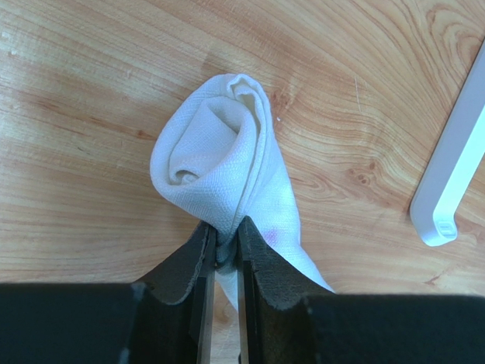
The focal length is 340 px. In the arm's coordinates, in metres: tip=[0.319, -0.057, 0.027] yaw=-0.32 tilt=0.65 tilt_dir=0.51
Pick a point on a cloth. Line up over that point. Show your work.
Cloth: pixel (218, 168)
Going straight down, the gripper lands at: (205, 199)
Offset right in the image: about -0.011 m, after correcting for the viewing angle (in raw pixels, the point is right of the landing spot)
Offset up in the image: about 0.033 m
Image right, in the arm's axes = (cos(yaw), sin(yaw)) = (cos(-0.32), sin(-0.32)) = (0.949, -0.315)
Image up, in the arm's axes = (-sin(yaw), cos(yaw)) = (0.315, 0.949)
Move = offset right * image right + offset up * image up = -0.011 * (0.949, -0.315) + 0.033 * (0.315, 0.949) = (0.000, 0.035) m
New position = tip + move = (0.319, -0.057) + (0.000, 0.035) = (0.319, -0.022) m
Distance to move = sqrt(0.000^2 + 0.035^2) = 0.035 m
Lined up before the move (within 0.02 m)? 0.035 >= 0.02, so no
